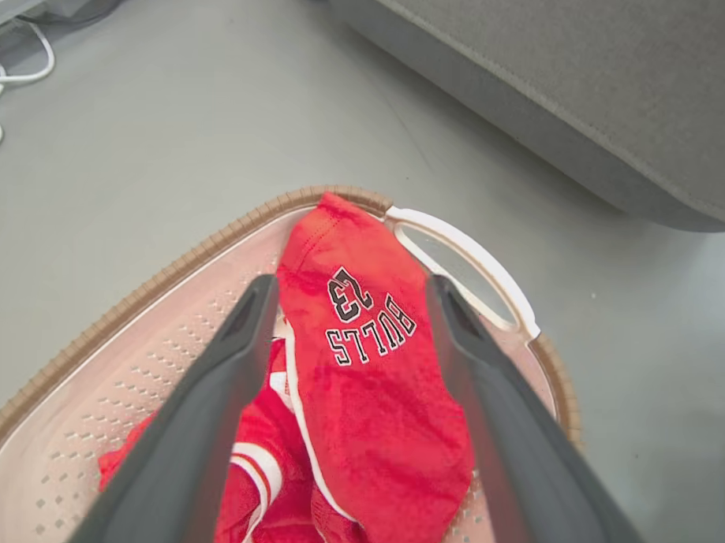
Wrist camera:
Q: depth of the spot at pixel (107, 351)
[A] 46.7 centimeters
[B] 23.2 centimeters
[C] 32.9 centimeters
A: [B]
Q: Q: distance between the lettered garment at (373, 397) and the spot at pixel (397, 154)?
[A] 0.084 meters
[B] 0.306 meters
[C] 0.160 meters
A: [B]
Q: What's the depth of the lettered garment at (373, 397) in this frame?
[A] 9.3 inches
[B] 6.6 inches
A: [A]
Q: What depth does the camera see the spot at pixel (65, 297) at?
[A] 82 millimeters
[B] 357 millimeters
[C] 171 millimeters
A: [B]
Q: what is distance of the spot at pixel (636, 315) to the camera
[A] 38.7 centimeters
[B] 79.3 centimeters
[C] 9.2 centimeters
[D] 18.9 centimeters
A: [A]
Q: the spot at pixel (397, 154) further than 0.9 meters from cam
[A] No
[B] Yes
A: [A]
